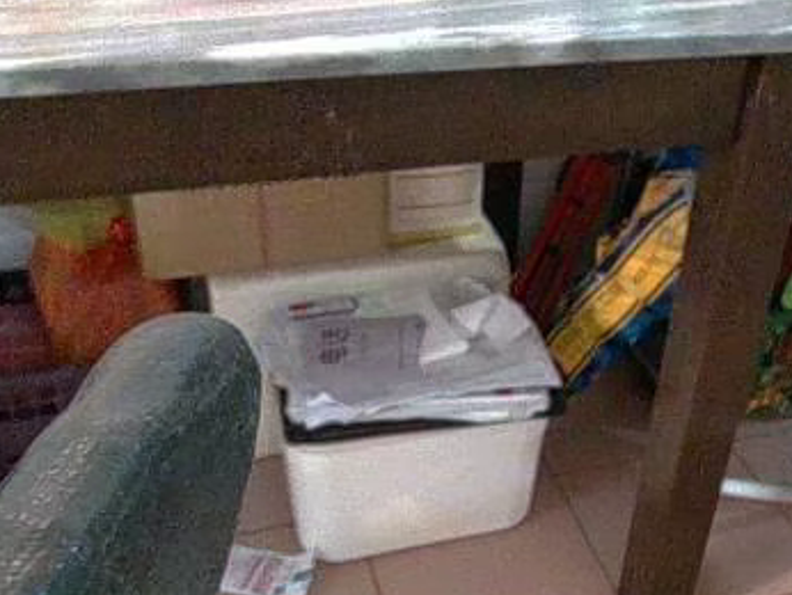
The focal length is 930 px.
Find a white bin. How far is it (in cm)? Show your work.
Position in the image: (381, 493)
Opposite edges: (291, 498), (533, 485)
Size in the image = sqrt((533 - 291)^2 + (498 - 485)^2) = 242 px
True size: about 28.6 cm
Depth = focal length * true size / size in the image = 930 * 28.6 / 242 = 109.9 cm
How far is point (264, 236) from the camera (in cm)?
107.7
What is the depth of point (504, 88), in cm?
59.4
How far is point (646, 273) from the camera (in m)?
1.110
